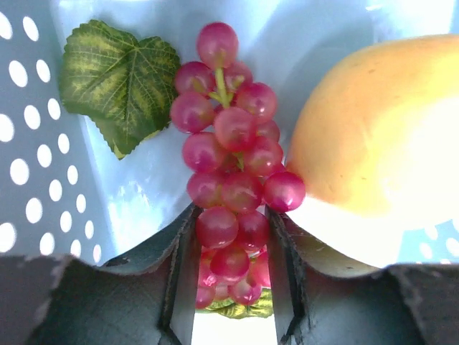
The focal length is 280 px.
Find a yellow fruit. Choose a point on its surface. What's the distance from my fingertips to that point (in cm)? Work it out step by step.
Where the fingertips would meet: at (234, 209), depth ≈ 14.9 cm
Yellow fruit: at (374, 152), depth ≈ 9.2 cm
Ahead = object depth - fingertip depth = 9.2 - 14.9 = -5.7 cm
Right of the fingertips ≈ 4.6 cm
Down from the fingertips ≈ -2.6 cm
Distance = sqrt(ahead^2 + right^2 + down^2) = sqrt((-5.7)^2 + 4.6^2 + (-2.6)^2) = 7.8 cm
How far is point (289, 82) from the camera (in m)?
0.144
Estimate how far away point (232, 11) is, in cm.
12.8
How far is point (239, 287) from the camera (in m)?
0.130
